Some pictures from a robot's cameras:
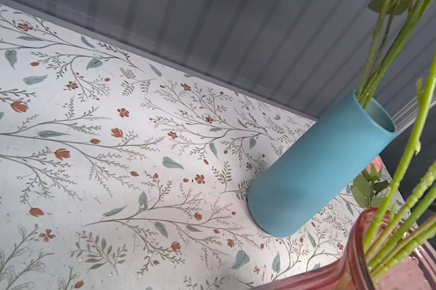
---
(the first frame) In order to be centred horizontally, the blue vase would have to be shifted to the left.
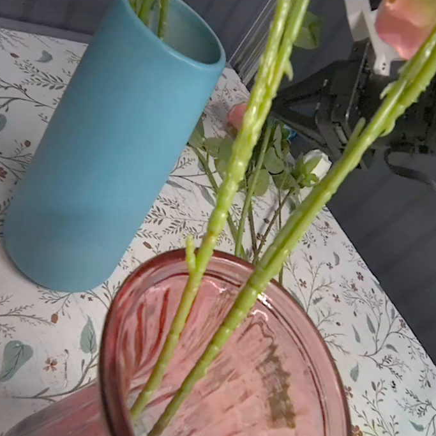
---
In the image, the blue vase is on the left.
